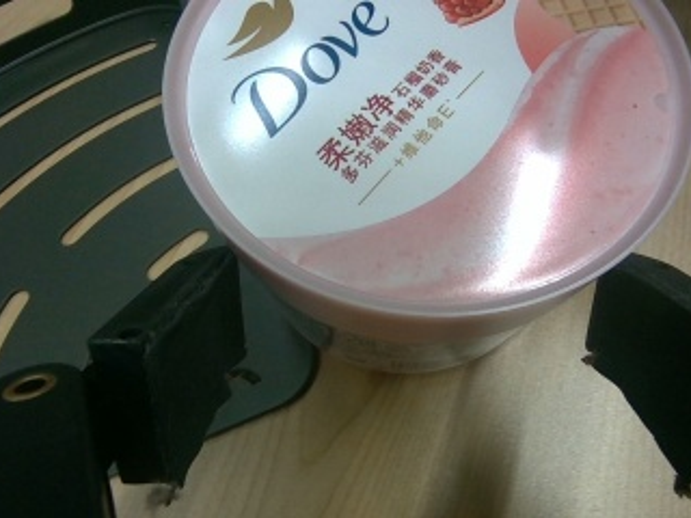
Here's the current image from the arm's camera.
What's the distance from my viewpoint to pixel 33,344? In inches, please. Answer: 6.4 in.
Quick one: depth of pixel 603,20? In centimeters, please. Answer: 7.8 cm.
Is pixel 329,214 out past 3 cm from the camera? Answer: Yes.
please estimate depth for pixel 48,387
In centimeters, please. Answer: 6.6 cm.
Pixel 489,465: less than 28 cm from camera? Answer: Yes.
